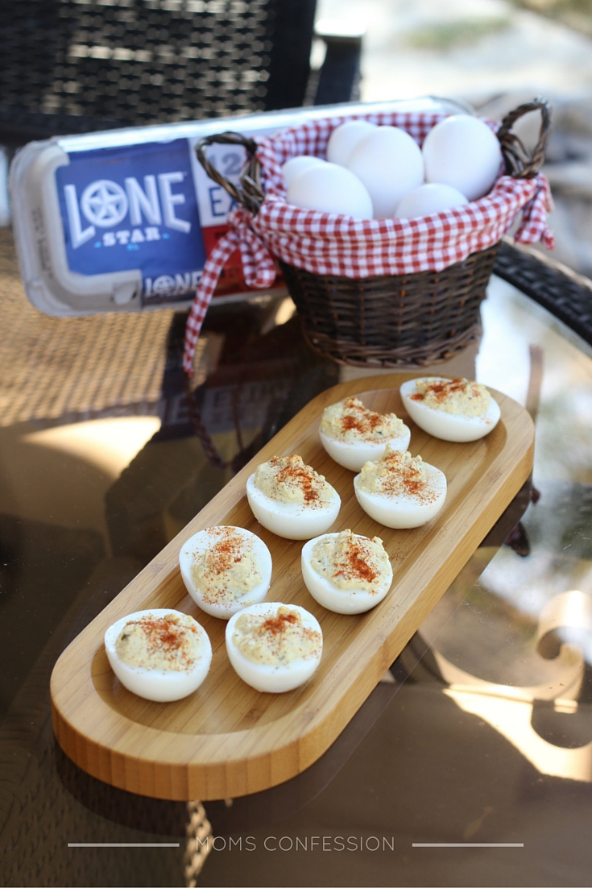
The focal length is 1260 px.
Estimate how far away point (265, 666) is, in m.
0.599
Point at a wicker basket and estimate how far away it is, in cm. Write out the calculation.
Location: (391, 298)
Opposite edges: (290, 293), (493, 263)
Apparent size = √((493 − 290)² + (293 − 263)²) = 205 px
Actual size ≈ 13.5 cm
Distance from the camera = focal length × actual size / apparent size = 1260 × 13.5 / 205 = 83.0 cm
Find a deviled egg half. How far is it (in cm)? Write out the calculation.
Location: (159, 653)
Opposite edges: (105, 641), (209, 666)
Apparent size = √((209 − 105)² + (666 − 641)²) = 107 px
Actual size ≈ 5.1 cm
Distance from the camera = focal length × actual size / apparent size = 1260 × 5.1 / 107 = 60.1 cm
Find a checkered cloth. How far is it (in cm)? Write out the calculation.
Location: (362, 234)
Opposite edges: (216, 248), (548, 197)
Apparent size = √((548 − 216)² + (248 − 197)²) = 336 px
Actual size ≈ 21.0 cm
Distance from the camera = focal length × actual size / apparent size = 1260 × 21.0 / 336 = 78.8 cm
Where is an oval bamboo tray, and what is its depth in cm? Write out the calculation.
Location: (353, 647)
Opposite edges: (101, 779), (527, 417)
Apparent size = √((527 − 101)² + (779 − 417)²) = 559 px
Actual size ≈ 27.8 cm
Distance from the camera = focal length × actual size / apparent size = 1260 × 27.8 / 559 = 62.7 cm
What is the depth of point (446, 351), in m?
0.858
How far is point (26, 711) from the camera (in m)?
0.626
